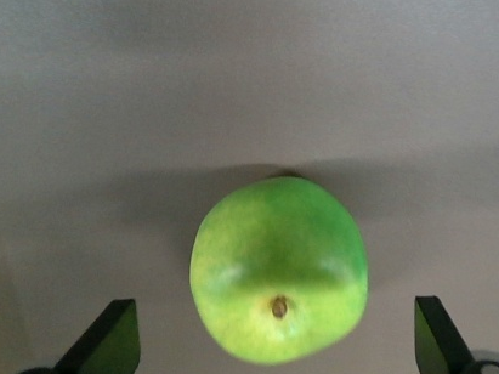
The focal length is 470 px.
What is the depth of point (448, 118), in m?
0.233
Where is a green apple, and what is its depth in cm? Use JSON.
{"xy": [278, 255], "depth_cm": 18.6}
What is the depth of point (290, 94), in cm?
22.9
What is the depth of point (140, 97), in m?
0.231
